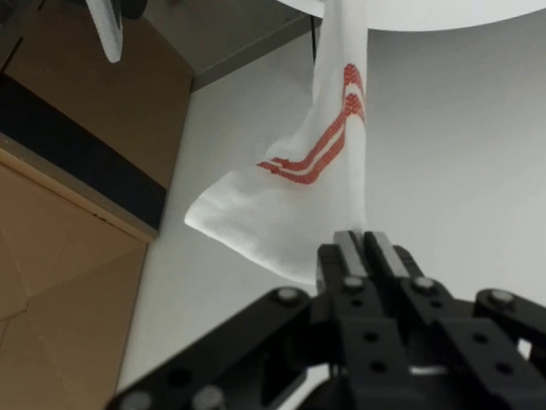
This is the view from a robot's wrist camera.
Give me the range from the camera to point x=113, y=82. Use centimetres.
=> About 145.5 centimetres from the camera.
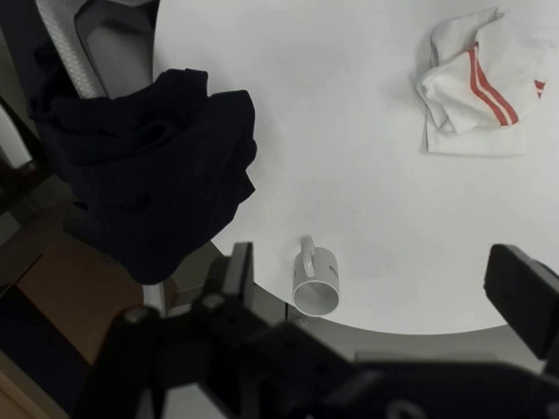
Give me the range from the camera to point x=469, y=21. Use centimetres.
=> About 57.6 centimetres from the camera.
